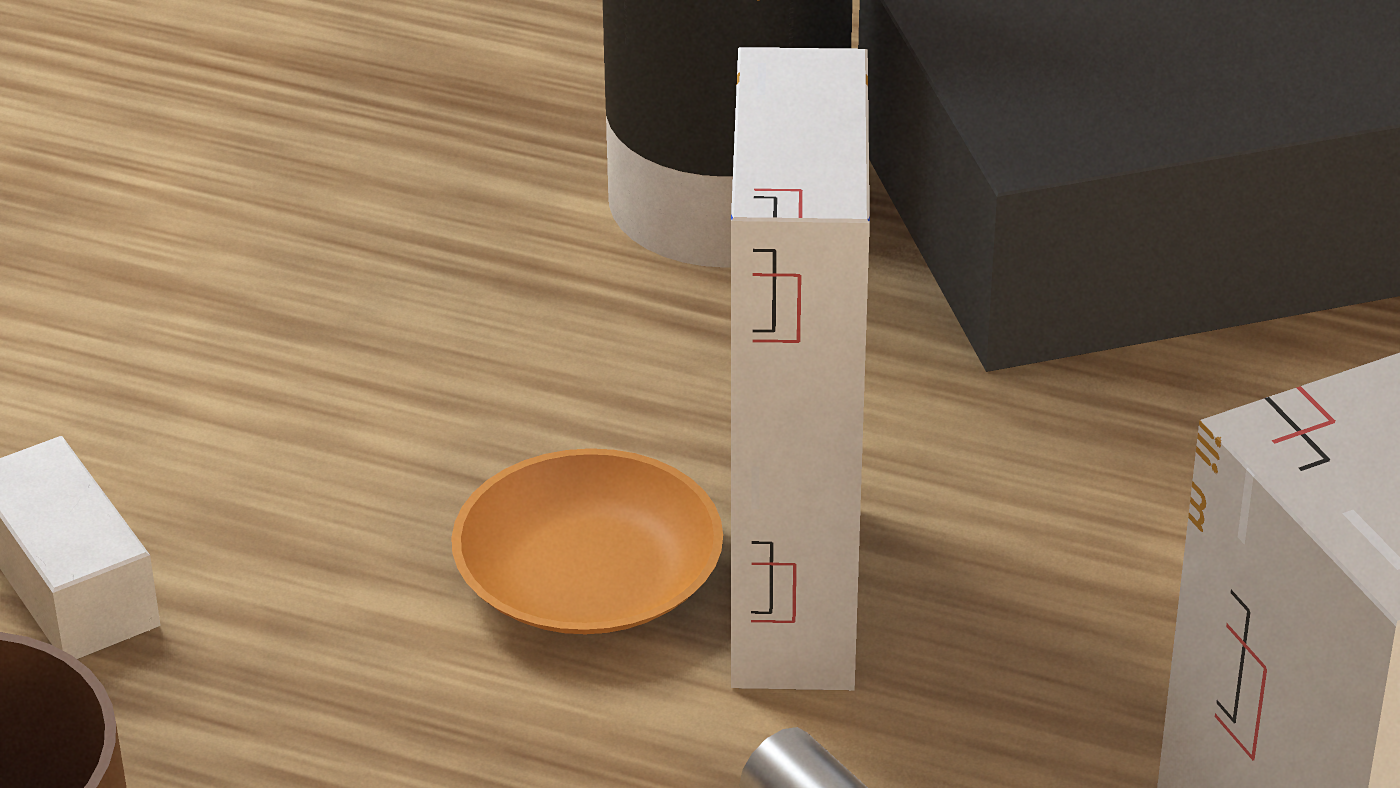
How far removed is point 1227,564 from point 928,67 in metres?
0.345

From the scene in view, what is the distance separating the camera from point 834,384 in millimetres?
957

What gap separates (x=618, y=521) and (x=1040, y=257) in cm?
17.0

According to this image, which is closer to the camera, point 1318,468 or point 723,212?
point 1318,468

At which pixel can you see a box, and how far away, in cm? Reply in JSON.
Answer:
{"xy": [798, 364], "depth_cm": 95.3}

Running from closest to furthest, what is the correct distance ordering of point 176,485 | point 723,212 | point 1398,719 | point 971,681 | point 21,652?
point 1398,719, point 21,652, point 971,681, point 176,485, point 723,212

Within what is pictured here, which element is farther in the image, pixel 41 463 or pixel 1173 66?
pixel 1173 66

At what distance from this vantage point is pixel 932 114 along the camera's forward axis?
1.162 m

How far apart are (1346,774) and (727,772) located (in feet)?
0.752

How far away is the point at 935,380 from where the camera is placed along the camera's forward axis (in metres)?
1.152

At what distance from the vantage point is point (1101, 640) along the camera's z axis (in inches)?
41.40

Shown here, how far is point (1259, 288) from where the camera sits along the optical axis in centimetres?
116.5

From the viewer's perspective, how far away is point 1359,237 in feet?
3.816

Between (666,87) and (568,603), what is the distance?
0.201m

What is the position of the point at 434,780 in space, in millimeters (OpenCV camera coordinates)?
(-80, 116, 1006)

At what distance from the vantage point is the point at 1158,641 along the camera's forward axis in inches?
41.39

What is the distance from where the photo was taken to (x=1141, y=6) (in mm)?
1195

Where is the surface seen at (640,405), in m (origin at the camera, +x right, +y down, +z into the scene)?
(-0.020, 0.004, 1.143)
